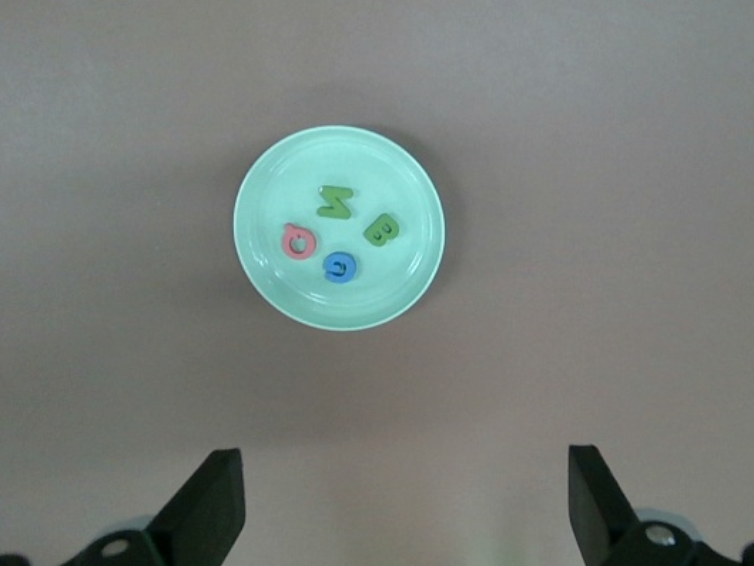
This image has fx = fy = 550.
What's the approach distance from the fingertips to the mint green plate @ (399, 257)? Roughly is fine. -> 39 cm along the approach axis.
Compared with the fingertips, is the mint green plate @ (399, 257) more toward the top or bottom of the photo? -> The mint green plate @ (399, 257) is closer to the top edge than the fingertips.
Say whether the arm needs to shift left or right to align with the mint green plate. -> The mint green plate? left.
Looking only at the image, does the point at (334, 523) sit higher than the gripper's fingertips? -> No.
